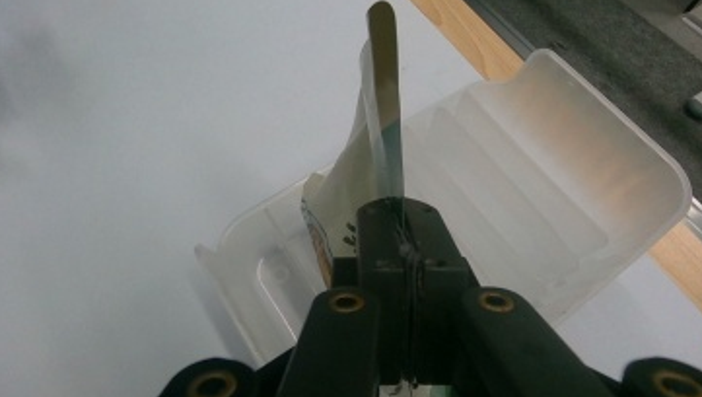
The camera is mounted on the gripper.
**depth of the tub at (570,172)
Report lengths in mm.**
~272 mm

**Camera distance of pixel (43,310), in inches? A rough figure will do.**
~11 in

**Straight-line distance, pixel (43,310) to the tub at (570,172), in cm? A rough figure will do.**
~35 cm

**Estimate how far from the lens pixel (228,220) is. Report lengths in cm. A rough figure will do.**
~30 cm

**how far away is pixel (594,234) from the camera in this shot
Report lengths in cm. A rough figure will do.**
~24 cm

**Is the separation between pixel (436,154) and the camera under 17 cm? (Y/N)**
N

